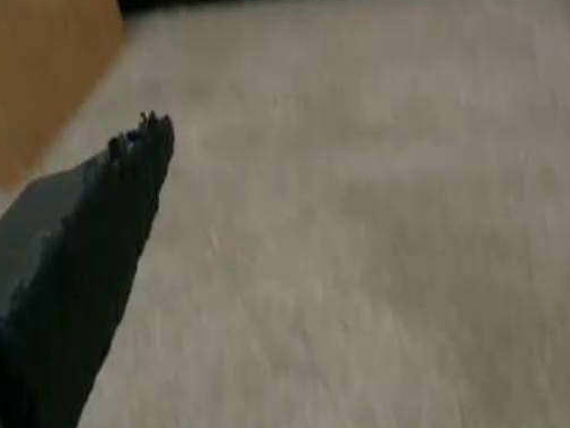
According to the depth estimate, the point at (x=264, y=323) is 0.470 m from the camera.
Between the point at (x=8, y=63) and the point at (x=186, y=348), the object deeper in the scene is the point at (x=8, y=63).
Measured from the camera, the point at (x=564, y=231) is 0.461 m away.
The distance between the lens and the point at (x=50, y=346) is 0.081 m.
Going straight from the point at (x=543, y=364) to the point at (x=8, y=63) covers 0.626 m.
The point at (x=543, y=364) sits 0.388 m from the camera.
